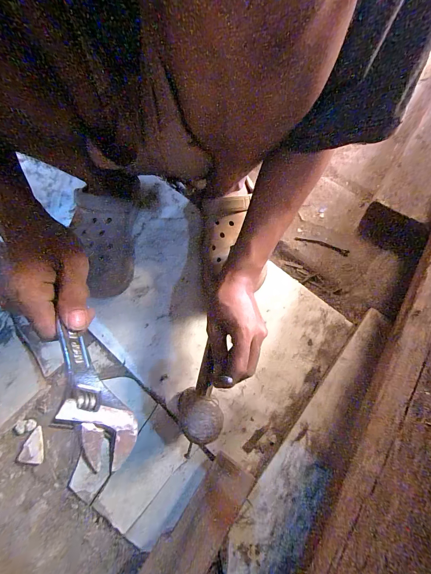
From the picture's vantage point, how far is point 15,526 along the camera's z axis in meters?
0.364

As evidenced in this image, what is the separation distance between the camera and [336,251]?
524mm

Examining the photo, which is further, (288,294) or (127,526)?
(288,294)

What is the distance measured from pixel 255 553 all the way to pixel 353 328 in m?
0.346

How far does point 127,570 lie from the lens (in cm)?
34.4

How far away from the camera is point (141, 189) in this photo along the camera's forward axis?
556 mm

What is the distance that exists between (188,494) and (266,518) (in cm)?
10.8

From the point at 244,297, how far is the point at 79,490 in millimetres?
348

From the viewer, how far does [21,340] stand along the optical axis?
44.7 cm

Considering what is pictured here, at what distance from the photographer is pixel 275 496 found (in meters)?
0.370

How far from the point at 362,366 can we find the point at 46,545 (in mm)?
510

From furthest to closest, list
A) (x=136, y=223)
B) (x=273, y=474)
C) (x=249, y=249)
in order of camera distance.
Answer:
(x=136, y=223) > (x=273, y=474) > (x=249, y=249)

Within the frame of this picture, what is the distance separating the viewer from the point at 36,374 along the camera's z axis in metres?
0.419

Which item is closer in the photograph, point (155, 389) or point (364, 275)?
point (155, 389)

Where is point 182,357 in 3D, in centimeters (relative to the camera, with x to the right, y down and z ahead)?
(-5.4, 11.6, 44.6)

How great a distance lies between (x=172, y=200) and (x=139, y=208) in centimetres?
7.0

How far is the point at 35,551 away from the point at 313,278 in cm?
57.9

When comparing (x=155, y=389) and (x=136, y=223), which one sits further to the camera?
(x=136, y=223)

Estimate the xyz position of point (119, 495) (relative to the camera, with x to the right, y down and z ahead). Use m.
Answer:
(-0.130, 0.284, 0.369)

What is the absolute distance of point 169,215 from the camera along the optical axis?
1.823ft

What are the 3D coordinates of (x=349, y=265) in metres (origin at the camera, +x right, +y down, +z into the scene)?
(0.255, -0.041, 0.517)

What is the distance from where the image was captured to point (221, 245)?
438mm

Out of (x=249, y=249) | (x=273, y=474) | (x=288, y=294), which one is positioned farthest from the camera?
(x=288, y=294)
